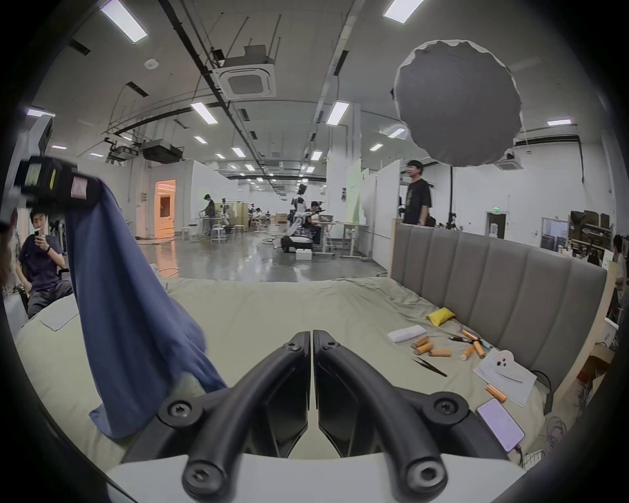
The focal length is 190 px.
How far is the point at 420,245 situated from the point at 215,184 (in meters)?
7.383

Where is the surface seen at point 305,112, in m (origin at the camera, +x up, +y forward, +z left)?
(4.819, 5.274, 0.334)

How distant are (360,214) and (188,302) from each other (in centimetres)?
361.1

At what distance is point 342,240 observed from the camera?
16.707 ft

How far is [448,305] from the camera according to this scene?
2.076ft

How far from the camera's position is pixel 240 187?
6603 mm

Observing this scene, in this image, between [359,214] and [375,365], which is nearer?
[375,365]

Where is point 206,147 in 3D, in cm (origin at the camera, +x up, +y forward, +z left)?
(411.7, 579.1, 428.6)

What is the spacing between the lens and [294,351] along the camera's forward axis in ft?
0.258

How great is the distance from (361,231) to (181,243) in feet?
16.695

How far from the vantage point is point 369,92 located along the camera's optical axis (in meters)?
3.967

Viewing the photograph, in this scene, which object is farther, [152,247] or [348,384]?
[152,247]

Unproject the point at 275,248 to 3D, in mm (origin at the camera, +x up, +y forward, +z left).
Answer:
(101, 4562, 990)

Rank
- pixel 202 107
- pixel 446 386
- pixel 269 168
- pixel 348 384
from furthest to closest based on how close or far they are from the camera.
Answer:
pixel 269 168
pixel 202 107
pixel 446 386
pixel 348 384

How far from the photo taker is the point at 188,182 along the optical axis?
550.9cm

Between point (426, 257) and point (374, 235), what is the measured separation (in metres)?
2.734

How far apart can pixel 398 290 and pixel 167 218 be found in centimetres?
789.1

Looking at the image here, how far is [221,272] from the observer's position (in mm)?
2618

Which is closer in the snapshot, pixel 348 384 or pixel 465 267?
pixel 348 384

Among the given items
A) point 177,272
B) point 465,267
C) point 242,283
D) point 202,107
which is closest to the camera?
point 465,267

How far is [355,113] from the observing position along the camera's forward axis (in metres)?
5.110

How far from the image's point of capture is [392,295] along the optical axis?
33.78 inches

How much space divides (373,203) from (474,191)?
18.072 ft
